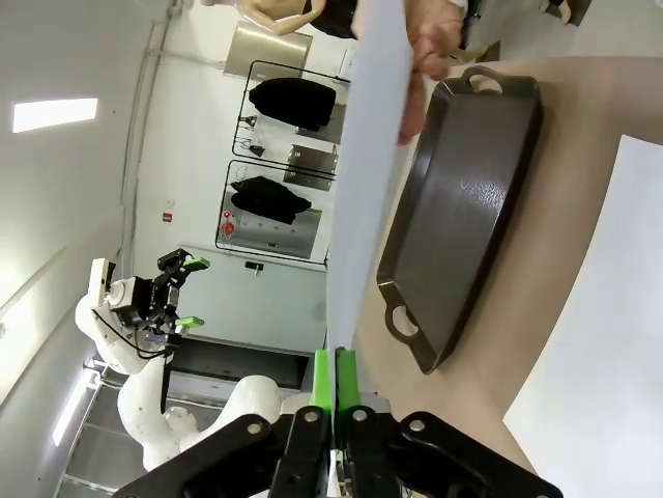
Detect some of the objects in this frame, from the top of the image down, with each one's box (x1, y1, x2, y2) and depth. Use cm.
1. black garment: [302, 0, 357, 38]; 156.2 cm
2. black clothes rack: [232, 60, 350, 177]; 383.2 cm
3. black rectangular tray: [377, 66, 543, 374]; 47.8 cm
4. black garment: [249, 78, 336, 132]; 344.6 cm
5. black clothes rack: [214, 160, 335, 267]; 433.2 cm
6. black garment: [231, 176, 312, 224]; 398.8 cm

